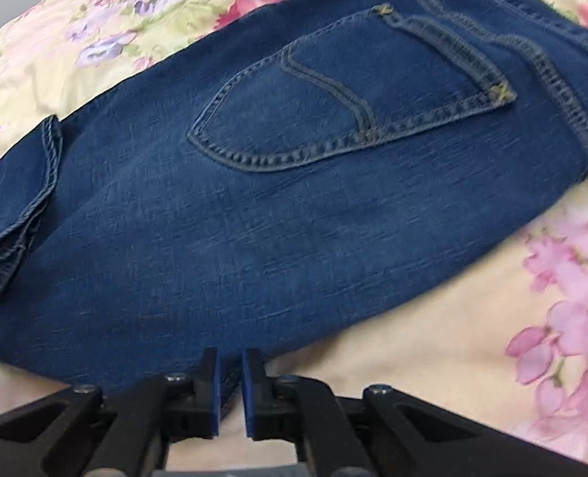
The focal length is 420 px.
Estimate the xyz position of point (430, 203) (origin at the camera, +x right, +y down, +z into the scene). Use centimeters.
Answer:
(6.2, -1.6, 18.2)

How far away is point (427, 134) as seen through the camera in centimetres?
19.6

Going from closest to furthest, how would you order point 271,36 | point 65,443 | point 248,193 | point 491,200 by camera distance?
point 65,443, point 491,200, point 248,193, point 271,36

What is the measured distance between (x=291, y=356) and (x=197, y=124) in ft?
0.54

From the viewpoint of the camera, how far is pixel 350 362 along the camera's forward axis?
0.17m

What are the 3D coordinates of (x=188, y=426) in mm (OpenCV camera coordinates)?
(-23, 43, 86)

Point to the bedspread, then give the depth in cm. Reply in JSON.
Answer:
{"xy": [572, 302], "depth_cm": 15.2}

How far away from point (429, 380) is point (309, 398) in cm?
9.3

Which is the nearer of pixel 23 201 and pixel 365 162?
pixel 365 162

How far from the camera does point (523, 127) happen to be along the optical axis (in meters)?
0.18

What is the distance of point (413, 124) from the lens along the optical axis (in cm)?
20.0

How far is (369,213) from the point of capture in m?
0.19

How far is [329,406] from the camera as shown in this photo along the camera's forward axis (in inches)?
3.27

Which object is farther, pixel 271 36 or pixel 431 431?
pixel 271 36

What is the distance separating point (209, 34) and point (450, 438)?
0.32 metres

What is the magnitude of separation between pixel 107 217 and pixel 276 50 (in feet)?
0.55

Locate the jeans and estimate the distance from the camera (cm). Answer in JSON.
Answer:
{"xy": [235, 217], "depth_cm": 20.7}

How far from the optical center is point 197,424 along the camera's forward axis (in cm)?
8.6

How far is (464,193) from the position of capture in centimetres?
17.9
